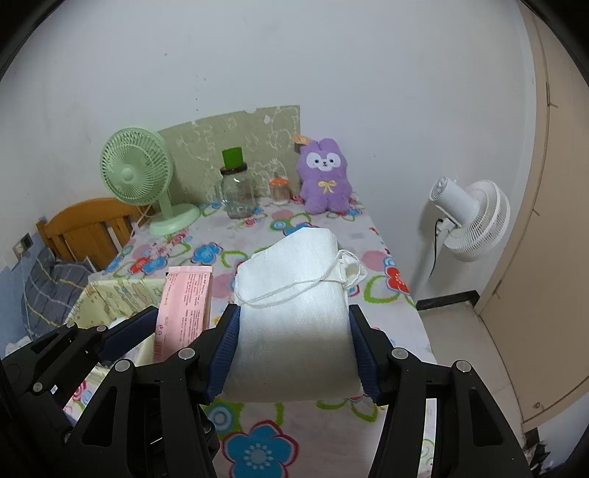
Prompt: Report the depth difference of point (305, 418) with respect to point (301, 393).
Response: 121 mm

Prompt: please estimate depth for point (321, 388)
Response: 87 mm

Prompt: What depth does the camera see point (392, 252) at?
Response: 859 mm

Prompt: What's the depth to point (304, 62)?
Response: 468 mm

Prompt: Say which is nearer to the lens: point (197, 92) or point (221, 275).
Response: Point (221, 275)

Prompt: Can you measure point (392, 252) to point (304, 62)?
Response: 756 mm

Prompt: How far from point (197, 92) is point (301, 393)?
Response: 738 mm

